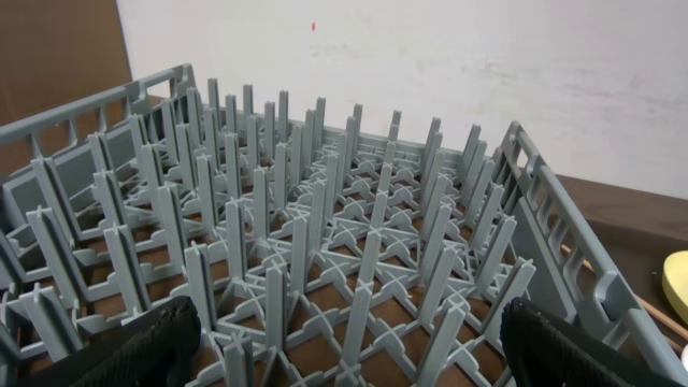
What is the depth value of pixel (261, 254)? Report lengths in inches.

12.6

Where along the depth axis is pixel (411, 271), counting from the camera? Report lengths in inches.

12.6

From the camera's viewpoint, is pixel (30, 91) closer in than pixel (249, 283)? (Y/N)

N

i need the depth for pixel (579, 332)
Report lengths in inches.

2.8

Which one is less deep in the scene, pixel (319, 327) or pixel (512, 104)?

pixel (319, 327)

